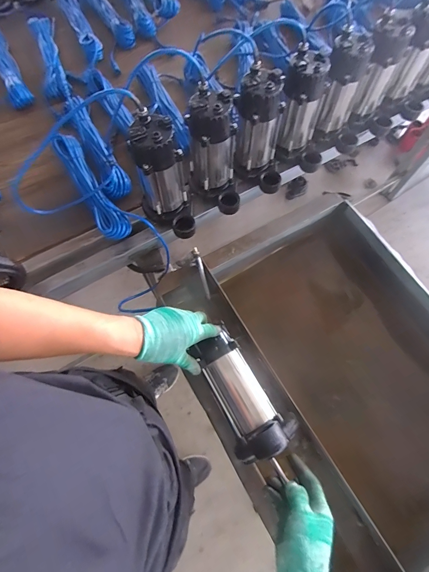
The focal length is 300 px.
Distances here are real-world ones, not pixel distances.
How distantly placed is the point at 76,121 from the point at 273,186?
21.88 inches

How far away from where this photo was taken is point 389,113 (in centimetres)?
88.9

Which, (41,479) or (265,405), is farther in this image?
(265,405)

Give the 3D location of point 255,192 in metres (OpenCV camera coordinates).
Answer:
(0.110, -0.251, 0.806)

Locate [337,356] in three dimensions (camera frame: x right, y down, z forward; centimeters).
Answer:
(32.8, 18.9, 80.0)

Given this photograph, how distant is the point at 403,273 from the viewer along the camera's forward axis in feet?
2.496

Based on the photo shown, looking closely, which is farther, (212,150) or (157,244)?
(157,244)

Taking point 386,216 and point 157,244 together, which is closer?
point 157,244

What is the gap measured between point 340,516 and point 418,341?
44.2 centimetres

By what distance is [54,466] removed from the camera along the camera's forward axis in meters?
0.254

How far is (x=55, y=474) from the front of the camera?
0.250 metres

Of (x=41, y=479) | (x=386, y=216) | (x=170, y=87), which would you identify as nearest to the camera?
(x=41, y=479)

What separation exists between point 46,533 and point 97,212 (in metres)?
0.625

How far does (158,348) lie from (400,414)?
627 mm

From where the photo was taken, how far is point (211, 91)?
1.965ft

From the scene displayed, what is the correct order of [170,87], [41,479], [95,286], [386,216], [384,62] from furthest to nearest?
[386,216]
[95,286]
[170,87]
[384,62]
[41,479]

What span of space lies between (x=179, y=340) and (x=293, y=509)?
28.8 cm

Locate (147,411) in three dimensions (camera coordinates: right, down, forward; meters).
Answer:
(-0.101, 0.189, 0.453)

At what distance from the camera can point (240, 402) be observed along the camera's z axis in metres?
0.527

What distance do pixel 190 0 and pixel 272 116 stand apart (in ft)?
2.917

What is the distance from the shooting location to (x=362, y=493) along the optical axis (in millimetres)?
670

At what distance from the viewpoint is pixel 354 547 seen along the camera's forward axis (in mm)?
520

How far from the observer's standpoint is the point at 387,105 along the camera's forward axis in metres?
0.869
